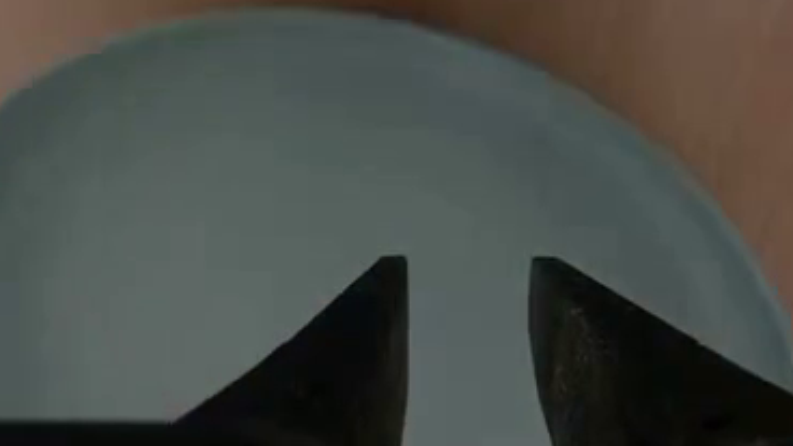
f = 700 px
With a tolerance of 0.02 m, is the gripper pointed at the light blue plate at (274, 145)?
No

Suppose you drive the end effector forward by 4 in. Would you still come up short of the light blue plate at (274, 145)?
No

